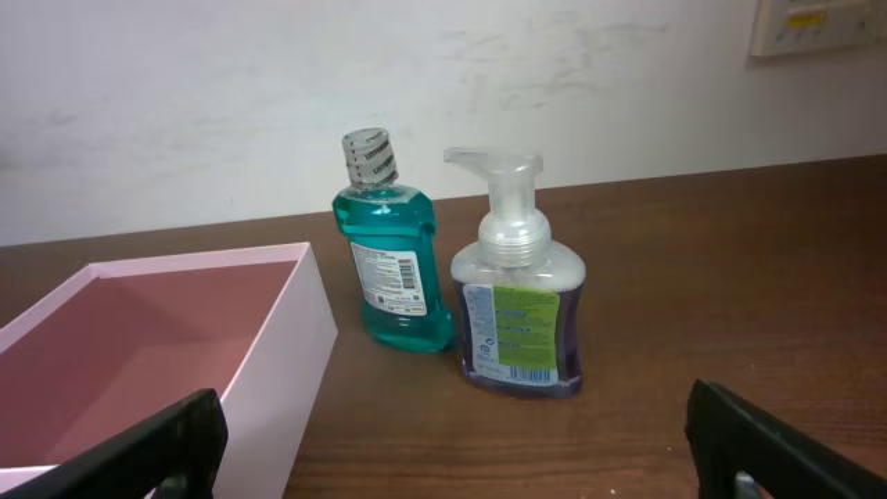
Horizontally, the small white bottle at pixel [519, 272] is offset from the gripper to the right.
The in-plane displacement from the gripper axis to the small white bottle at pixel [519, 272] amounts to 4.5 cm right and 5.0 cm down.
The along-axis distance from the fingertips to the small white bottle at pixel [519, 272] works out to 16.0 cm.
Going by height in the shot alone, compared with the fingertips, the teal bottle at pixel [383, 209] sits higher.
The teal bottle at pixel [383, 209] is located 21.6 cm from the end effector's fingertips.
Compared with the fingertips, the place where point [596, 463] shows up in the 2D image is lower.
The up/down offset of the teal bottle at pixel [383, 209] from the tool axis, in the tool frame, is 3.0 cm down.
